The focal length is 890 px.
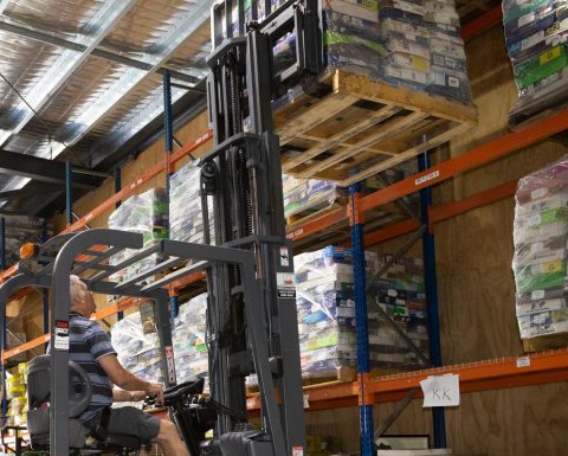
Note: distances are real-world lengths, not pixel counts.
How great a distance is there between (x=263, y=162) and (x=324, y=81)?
24.3 inches

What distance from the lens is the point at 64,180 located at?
12.4m

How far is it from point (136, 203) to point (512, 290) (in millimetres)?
4483

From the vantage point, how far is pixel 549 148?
266 inches

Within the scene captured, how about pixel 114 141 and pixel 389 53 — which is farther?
pixel 114 141

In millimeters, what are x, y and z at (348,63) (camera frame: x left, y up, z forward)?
(-377, 963, 5307)

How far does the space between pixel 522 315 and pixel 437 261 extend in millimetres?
2416

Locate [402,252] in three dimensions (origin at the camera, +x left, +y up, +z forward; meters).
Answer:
(-0.98, -0.21, 7.37)

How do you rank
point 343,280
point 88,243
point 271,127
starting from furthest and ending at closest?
point 343,280 > point 271,127 > point 88,243

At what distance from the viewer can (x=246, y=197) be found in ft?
17.5

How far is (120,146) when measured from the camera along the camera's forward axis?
484 inches

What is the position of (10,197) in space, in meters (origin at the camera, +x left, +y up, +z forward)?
(4.05, 0.45, 13.07)

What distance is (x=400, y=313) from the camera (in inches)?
283

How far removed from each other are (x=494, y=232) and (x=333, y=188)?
134cm

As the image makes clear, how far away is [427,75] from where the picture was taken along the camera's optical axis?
5690 mm

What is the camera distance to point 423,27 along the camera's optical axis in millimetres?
5754

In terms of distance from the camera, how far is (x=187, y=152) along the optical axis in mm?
8933

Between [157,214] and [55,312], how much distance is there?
5638 mm

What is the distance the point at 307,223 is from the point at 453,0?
85.9 inches

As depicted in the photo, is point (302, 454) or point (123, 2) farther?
point (123, 2)

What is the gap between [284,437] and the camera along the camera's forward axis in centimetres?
483

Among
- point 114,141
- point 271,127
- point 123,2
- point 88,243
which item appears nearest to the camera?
point 88,243

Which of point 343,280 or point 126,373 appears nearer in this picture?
point 126,373
